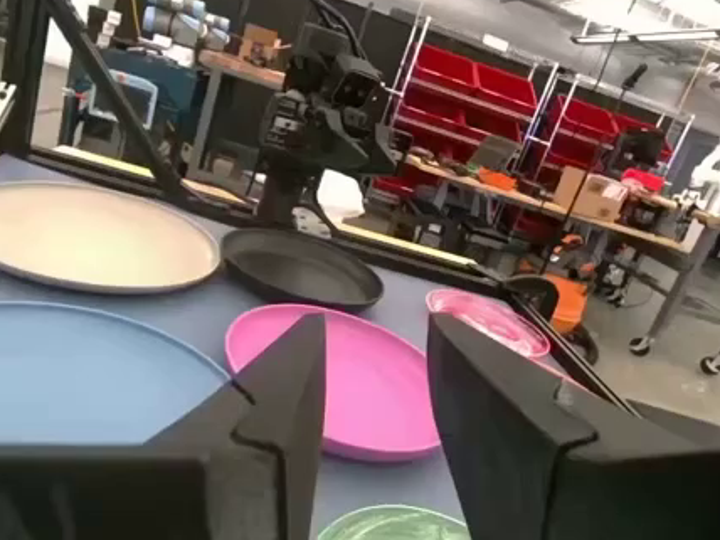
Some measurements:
**How far is the large light-blue plate at (2, 372) from where the fingertips are?
[A] 31 centimetres
[B] 17 centimetres**
[A]

